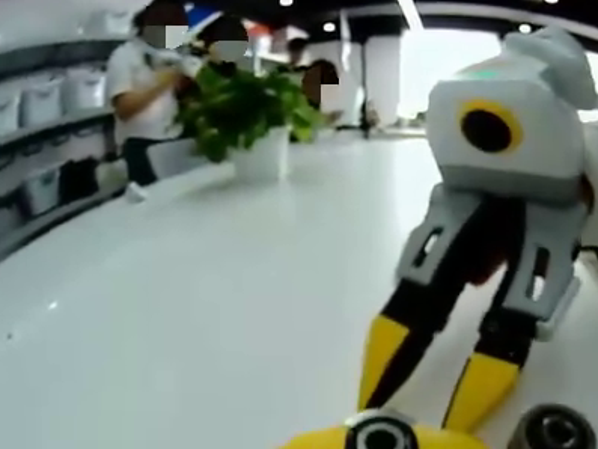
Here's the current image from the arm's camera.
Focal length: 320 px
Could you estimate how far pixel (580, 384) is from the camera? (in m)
Roughly 0.111 meters.

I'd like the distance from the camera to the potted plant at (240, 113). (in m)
It's roughly 0.679 meters from the lens.

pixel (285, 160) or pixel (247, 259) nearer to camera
Pixel (247, 259) sits closer.

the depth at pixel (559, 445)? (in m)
Approximately 0.071 meters.

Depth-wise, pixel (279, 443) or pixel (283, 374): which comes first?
That would be pixel (279, 443).

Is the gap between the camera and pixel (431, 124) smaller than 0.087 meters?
No.

